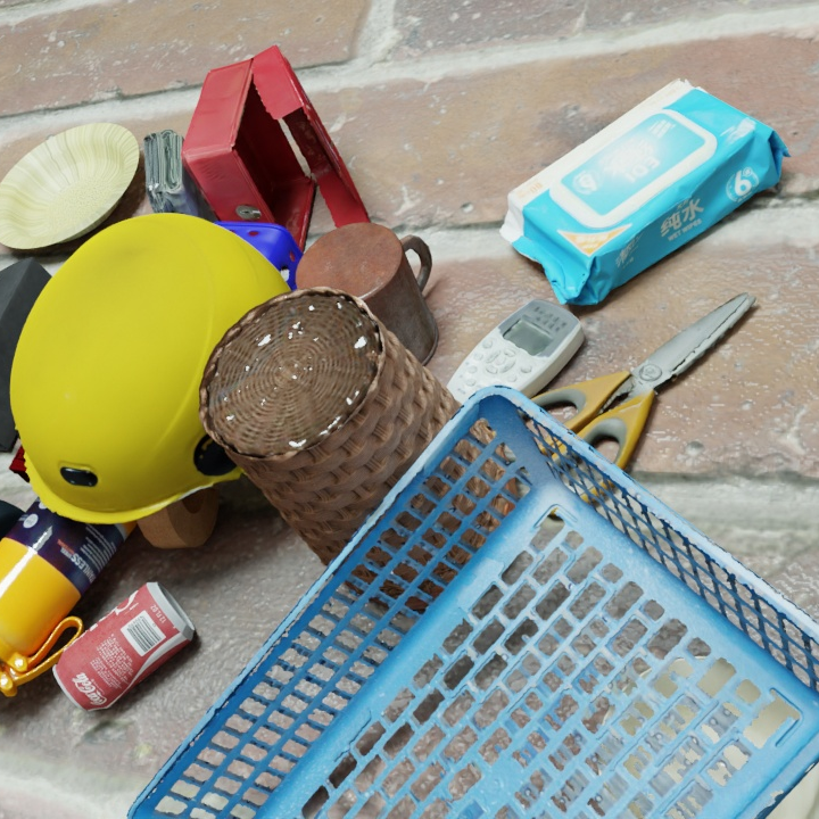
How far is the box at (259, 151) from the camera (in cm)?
94.9
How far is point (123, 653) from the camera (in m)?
0.74
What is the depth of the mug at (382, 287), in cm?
84.0
